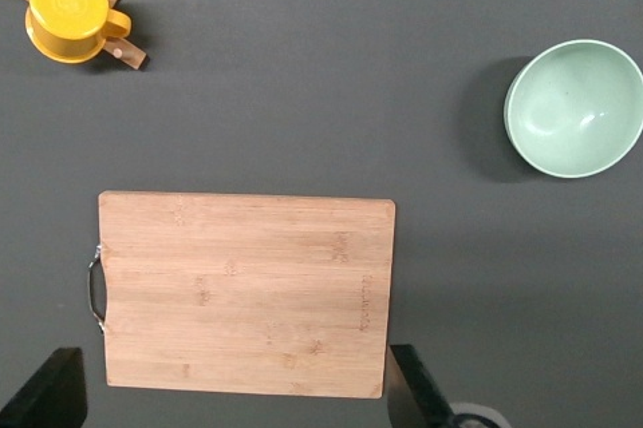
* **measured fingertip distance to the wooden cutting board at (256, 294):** 43 cm
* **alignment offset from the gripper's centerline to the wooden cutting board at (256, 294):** left: 1 cm, down: 10 cm
